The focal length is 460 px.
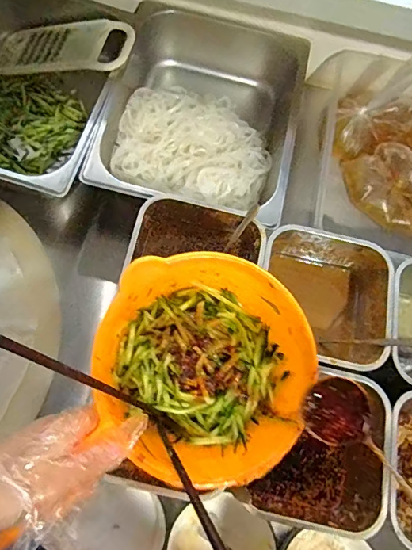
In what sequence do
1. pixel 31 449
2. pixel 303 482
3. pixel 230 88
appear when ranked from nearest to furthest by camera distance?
pixel 31 449
pixel 303 482
pixel 230 88

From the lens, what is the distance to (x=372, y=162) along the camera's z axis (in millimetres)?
702

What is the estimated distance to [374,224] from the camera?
2.383 feet

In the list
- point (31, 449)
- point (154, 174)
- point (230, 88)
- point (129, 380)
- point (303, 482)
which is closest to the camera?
point (31, 449)

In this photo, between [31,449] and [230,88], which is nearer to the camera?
[31,449]

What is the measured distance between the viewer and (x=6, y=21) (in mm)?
708

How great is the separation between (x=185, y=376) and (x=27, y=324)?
275 mm

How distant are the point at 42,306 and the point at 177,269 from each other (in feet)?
0.90

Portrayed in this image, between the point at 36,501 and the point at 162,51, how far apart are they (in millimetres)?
643

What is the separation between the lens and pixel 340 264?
60.3cm

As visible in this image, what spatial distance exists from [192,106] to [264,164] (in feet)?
0.44

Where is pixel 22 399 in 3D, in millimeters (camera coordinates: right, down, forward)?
(-225, 151, 568)

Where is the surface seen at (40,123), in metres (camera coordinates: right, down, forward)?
(-0.254, -0.235, 0.688)

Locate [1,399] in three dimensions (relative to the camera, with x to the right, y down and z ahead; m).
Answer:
(-0.250, 0.150, 0.565)

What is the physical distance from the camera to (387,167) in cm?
69.2

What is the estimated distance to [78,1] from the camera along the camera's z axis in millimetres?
709

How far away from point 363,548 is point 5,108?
760 mm

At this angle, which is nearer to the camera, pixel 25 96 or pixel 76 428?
pixel 76 428

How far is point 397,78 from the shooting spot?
2.130ft

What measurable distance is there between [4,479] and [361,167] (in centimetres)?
62.3

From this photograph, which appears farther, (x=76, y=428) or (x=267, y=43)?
(x=267, y=43)

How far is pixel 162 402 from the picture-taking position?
0.42 metres

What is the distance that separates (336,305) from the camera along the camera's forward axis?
24.66 inches
